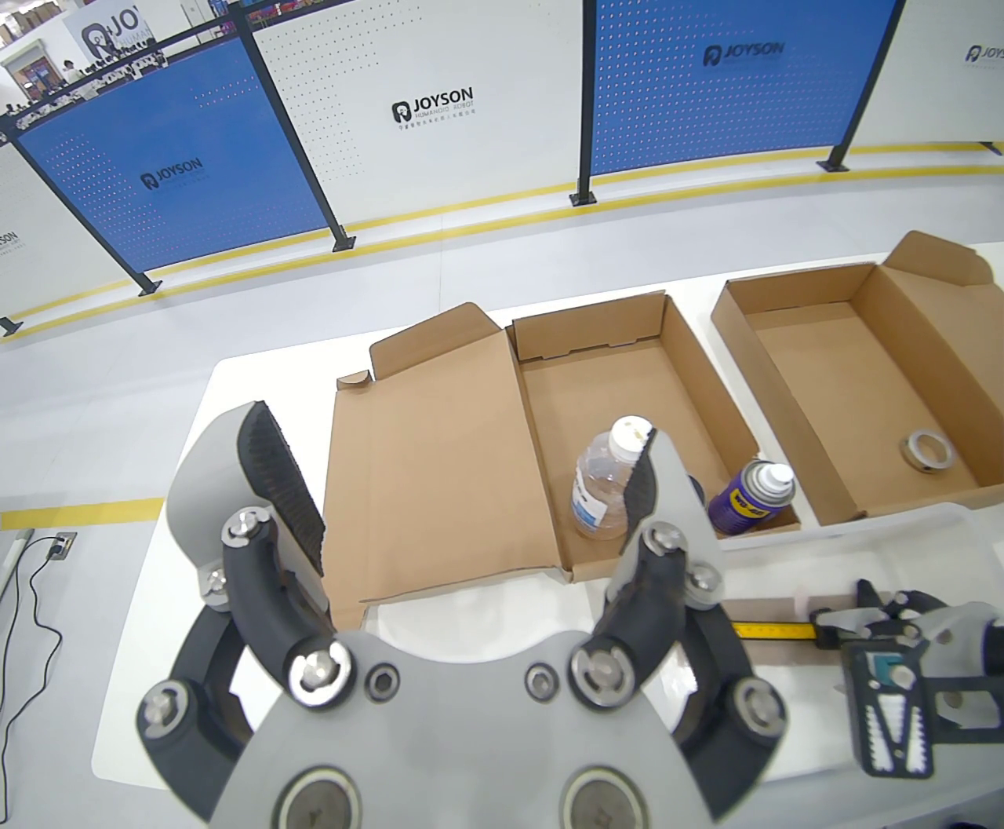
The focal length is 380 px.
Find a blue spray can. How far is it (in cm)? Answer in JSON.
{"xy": [752, 494], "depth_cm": 31.3}
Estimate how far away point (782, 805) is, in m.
0.27
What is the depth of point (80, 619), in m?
1.24
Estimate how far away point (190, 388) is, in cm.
180.5
